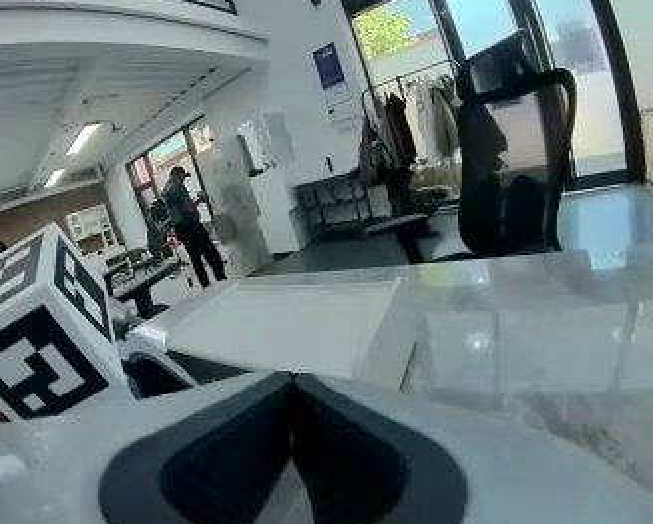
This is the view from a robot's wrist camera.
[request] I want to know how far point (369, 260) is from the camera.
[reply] 8.6 ft
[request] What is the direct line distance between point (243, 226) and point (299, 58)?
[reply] 7.1 ft
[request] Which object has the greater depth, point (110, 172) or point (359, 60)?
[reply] point (110, 172)
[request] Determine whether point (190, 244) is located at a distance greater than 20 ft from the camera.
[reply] no
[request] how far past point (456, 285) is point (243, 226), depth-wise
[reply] 11.0 ft
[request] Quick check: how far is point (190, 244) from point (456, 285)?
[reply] 11.4 ft
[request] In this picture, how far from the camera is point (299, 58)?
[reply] 9.6 ft
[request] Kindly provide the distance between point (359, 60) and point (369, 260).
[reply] 6.9 ft
